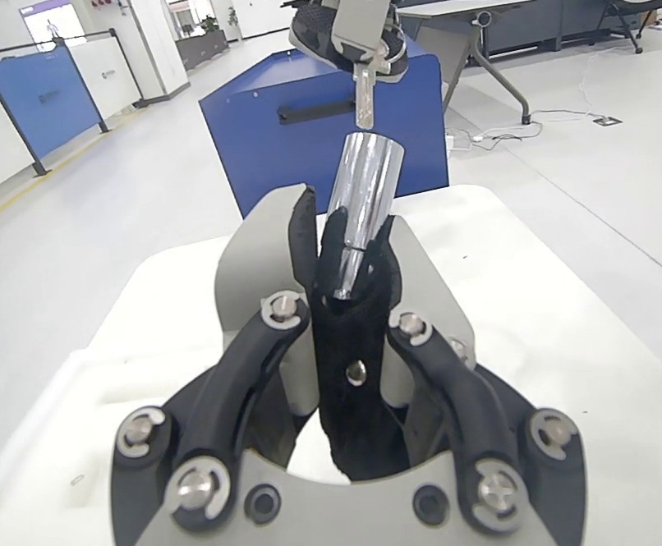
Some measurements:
Input: Along the viewing direction, how far away is pixel (546, 402), in metres? Tell me briefly.
Output: Pixel (546, 402) sits 0.32m from the camera.
Input: How far back from the lens is the lock at (367, 173), in metres? Tell me briefly.
Output: The camera sees the lock at (367, 173) at a depth of 0.12m.
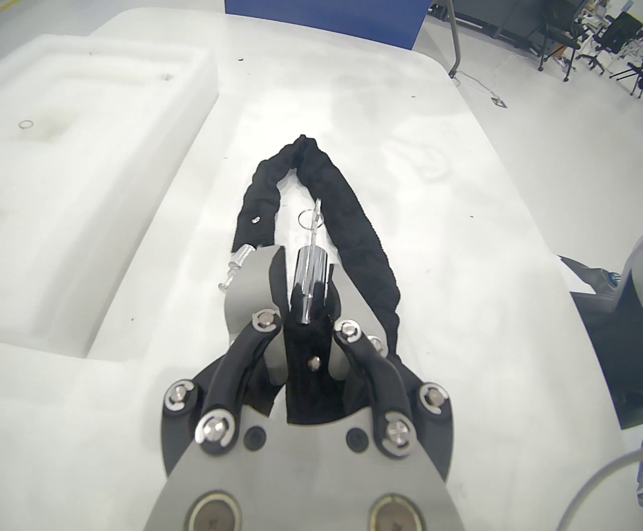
Input: Along the viewing direction, how far away is the desk at (477, 260), in metres? Tell me briefly.
Output: The desk at (477, 260) sits 0.21m from the camera.
Input: How far back from the lens is the chrome lock cylinder at (312, 268), in metres? Tell me briefly.
Output: The camera sees the chrome lock cylinder at (312, 268) at a depth of 0.12m.
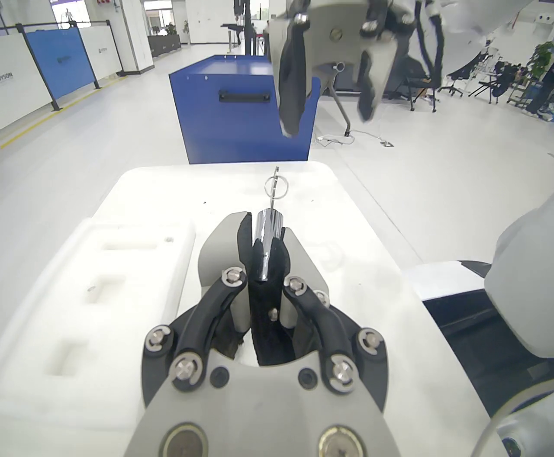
Input: Along the viewing direction, how far away is the chrome lock at (266, 222), in metres? Tell me briefly.
Output: The chrome lock at (266, 222) sits 0.12m from the camera.
Input: How far back from the lens is pixel (88, 175), in metres? Tell me briefly.
Output: The camera sees pixel (88, 175) at a depth of 1.70m.
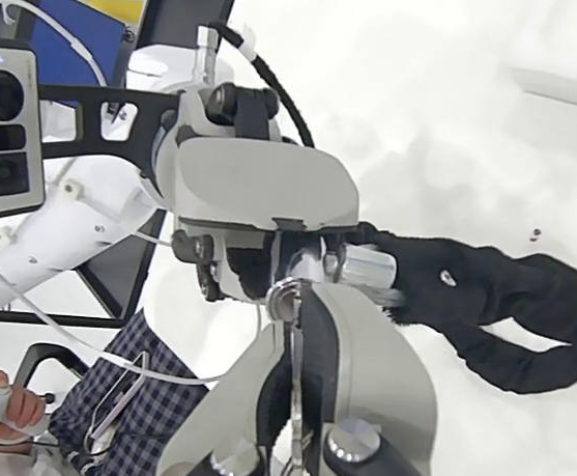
Input: Along the viewing direction, how far away is pixel (181, 19), in metres? Tell me briefly.
Output: Pixel (181, 19) sits 1.19m from the camera.
Input: How far back from the lens is pixel (350, 30), in metres? Tell me briefly.
Output: The camera sees pixel (350, 30) at a depth of 0.51m.
